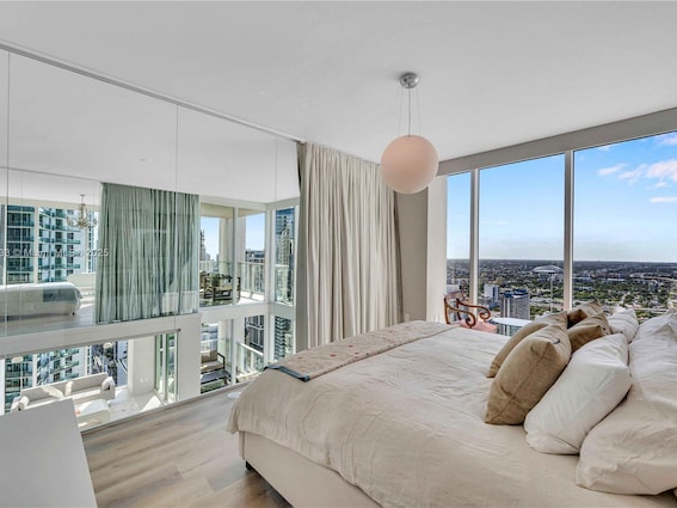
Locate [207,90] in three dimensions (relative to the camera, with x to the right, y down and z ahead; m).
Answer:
(-1.06, -1.32, 2.61)

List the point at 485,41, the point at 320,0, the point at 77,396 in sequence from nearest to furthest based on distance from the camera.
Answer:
1. the point at 320,0
2. the point at 485,41
3. the point at 77,396

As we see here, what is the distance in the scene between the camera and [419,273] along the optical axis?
15.3 ft

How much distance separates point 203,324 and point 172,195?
53.6 inches

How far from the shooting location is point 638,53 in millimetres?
2137

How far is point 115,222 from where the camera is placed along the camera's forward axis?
8.71ft

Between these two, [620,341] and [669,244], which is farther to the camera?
[669,244]

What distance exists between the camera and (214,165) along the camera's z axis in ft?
11.8

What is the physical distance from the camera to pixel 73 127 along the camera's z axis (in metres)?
2.76

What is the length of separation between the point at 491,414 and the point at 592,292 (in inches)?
122

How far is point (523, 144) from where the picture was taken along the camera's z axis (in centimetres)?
387

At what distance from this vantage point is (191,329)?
10.8 feet

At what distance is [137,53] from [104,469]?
8.78 ft

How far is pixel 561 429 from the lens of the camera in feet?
3.68

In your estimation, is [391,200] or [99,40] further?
[391,200]

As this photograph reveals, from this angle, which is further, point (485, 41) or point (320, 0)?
point (485, 41)

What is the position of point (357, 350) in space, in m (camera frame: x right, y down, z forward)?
(0.13, 0.65, 2.17)

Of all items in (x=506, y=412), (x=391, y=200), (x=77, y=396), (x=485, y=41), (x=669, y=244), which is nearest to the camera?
(x=506, y=412)

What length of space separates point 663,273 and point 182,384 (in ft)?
15.9

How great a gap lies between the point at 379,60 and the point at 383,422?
2202mm

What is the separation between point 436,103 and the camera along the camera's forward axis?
2.83 metres

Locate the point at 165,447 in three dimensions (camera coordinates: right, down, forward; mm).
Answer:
(-1210, 1350, 2251)

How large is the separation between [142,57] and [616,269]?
4.70 m
